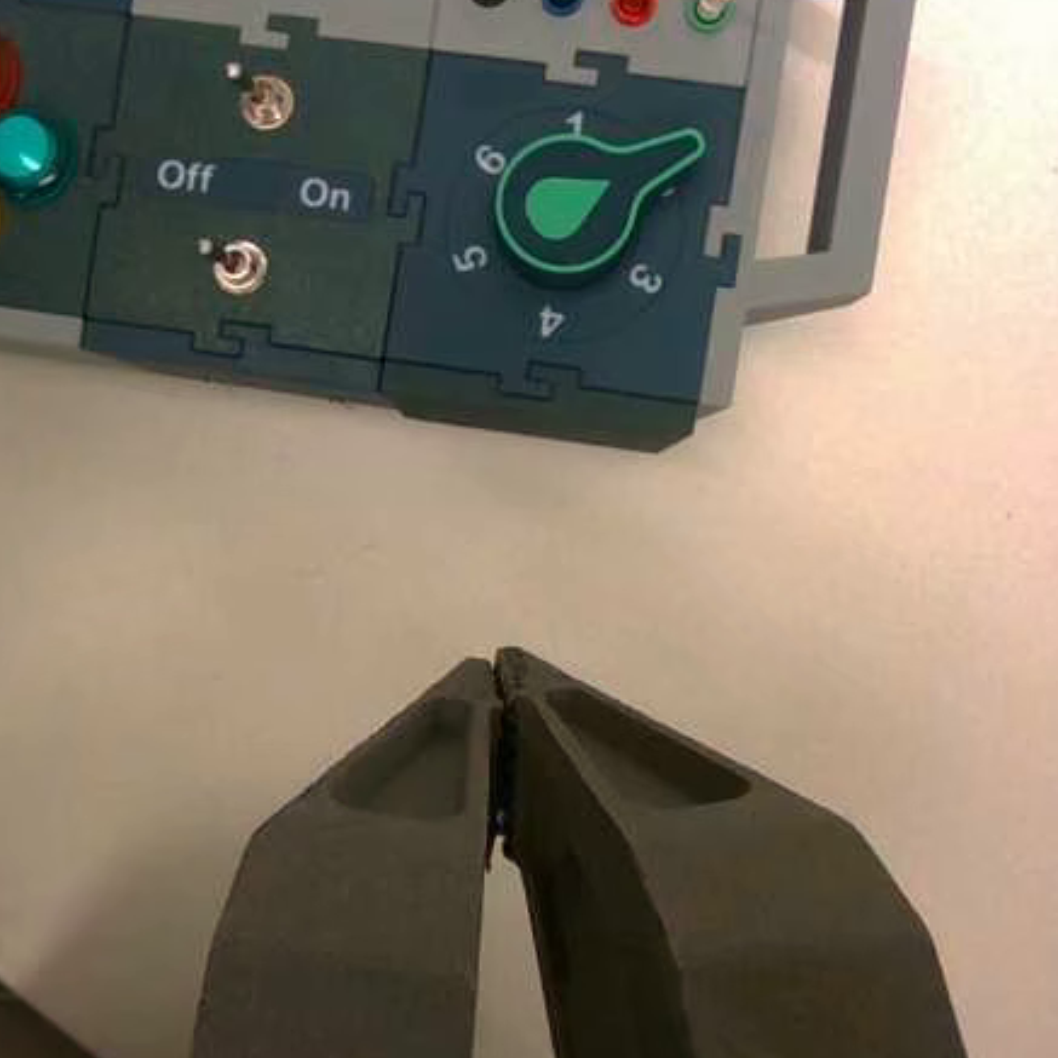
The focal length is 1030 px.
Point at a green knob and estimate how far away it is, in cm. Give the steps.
Location: (577, 185)
Edge pixels: (539, 141), (638, 224)
Apparent size = √((638 − 539)² + (224 − 141)²) = 129 px
Actual size ≈ 3.7 cm
Distance = focal length × actual size ÷ apparent size = 1030 × 3.7 ÷ 129 = 29.5 cm
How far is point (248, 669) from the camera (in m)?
0.415
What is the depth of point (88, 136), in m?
0.331
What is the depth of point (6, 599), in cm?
42.4
